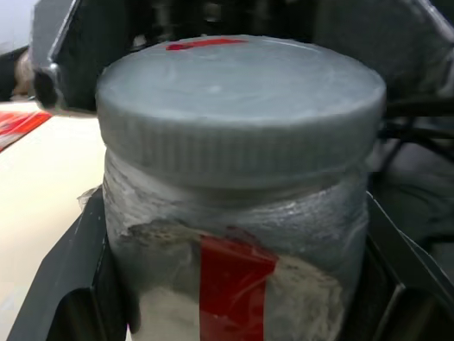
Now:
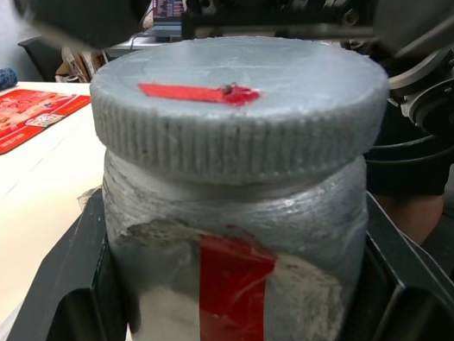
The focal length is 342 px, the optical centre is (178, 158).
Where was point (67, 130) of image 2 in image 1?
[26, 149]
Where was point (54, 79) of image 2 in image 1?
[10, 100]
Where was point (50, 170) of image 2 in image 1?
[10, 190]
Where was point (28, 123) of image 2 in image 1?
out of view
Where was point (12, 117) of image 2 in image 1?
out of view
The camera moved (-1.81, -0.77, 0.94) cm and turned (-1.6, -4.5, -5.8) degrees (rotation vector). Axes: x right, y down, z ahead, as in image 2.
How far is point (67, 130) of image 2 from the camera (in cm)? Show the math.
In image 1: (26, 149)
Lens distortion: small
Without the rotation = (26, 149) rotated by (1.6, 4.5, 5.8) degrees = (59, 126)
Shift in x = 59 - 67 = -8 px, too small to triangulate
Depth ~ 58.1 cm
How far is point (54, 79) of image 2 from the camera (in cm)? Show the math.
In image 1: (10, 100)
Lens distortion: small
Without the rotation = (10, 100) rotated by (1.6, 4.5, 5.8) degrees = (48, 77)
Shift in x = 48 - 54 = -6 px, too small to triangulate
Depth ~ 105.3 cm
